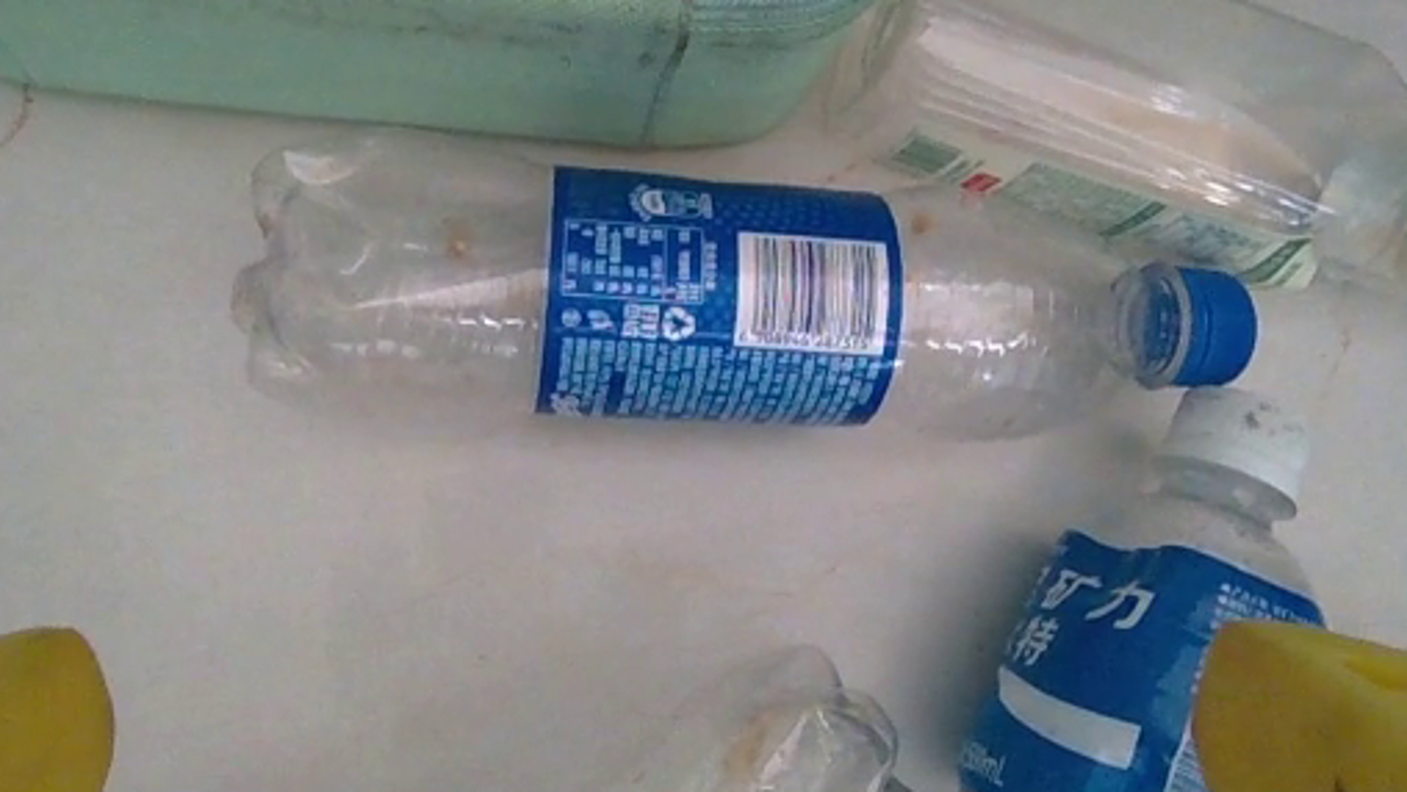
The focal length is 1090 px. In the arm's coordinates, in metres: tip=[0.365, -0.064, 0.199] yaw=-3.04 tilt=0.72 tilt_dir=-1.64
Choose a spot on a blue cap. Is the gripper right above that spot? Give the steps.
Blue cap: at (1197, 314)
Spot straight below the gripper: (541, 606)
Gap right in the image ~ 0.153 m
Gap up in the image ~ 0.066 m
Image right, in the arm's axes = (cos(yaw), sin(yaw)) = (cos(-3.04), sin(-3.04)) = (-0.995, -0.101)
Image up, in the arm's axes = (-sin(yaw), cos(yaw)) = (0.101, -0.995)
Move = gap right * image right + gap up * image up = 0.153 * (-0.995, -0.101) + 0.066 * (0.101, -0.995) = (-0.146, -0.081) m
Goal = tip + move = (0.365, -0.064) + (-0.146, -0.081) = (0.219, -0.145) m
Length of the move = sqrt((-0.146)**2 + (-0.081)**2) = 0.167 m
Lined up (within 0.02 m)? 0.167 >= 0.02, so no
